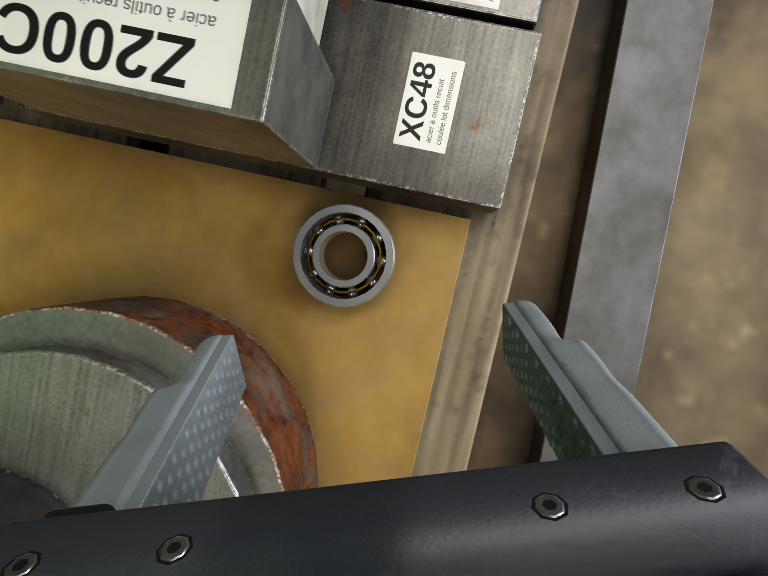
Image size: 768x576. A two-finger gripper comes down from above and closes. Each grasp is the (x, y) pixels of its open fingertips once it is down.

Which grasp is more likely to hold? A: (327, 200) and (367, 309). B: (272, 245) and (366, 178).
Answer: A

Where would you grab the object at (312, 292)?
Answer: [[344, 317], [348, 193]]

